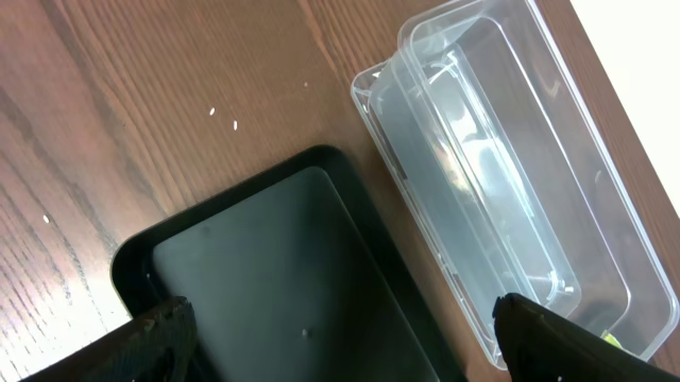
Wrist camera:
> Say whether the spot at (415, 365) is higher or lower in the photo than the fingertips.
Lower.
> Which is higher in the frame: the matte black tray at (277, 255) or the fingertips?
The matte black tray at (277, 255).
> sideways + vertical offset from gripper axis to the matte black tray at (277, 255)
Left 5.4cm / down 10.5cm.
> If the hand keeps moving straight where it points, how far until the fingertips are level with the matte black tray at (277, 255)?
16.8cm.
